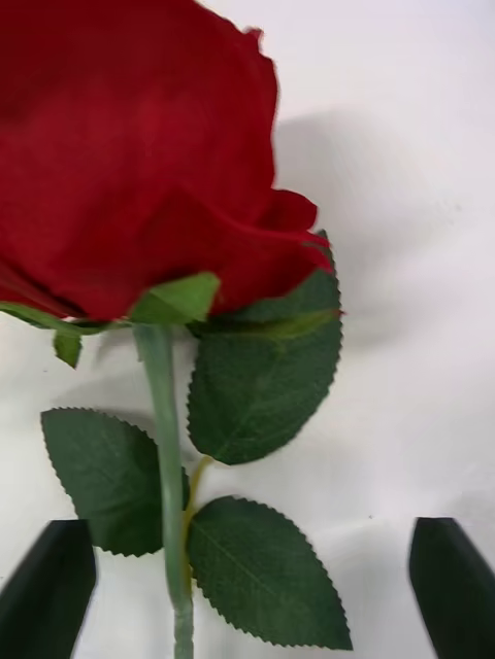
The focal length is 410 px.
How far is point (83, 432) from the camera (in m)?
0.12
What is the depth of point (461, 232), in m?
0.12
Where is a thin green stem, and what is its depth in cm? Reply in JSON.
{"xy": [155, 346], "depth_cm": 9.7}
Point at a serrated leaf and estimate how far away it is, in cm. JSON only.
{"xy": [255, 568], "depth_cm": 11.9}
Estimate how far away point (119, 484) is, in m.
0.12
